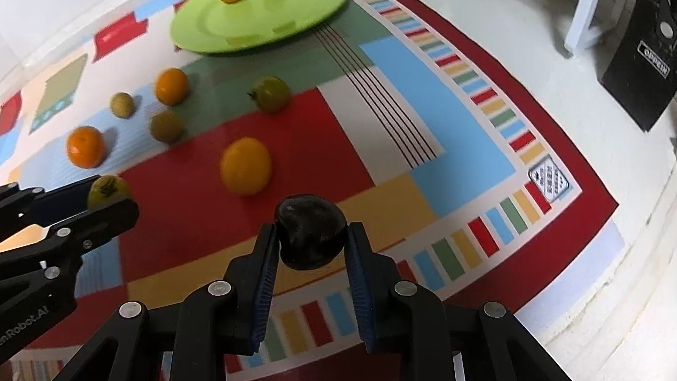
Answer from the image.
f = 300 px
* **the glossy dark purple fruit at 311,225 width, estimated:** 25 millimeters
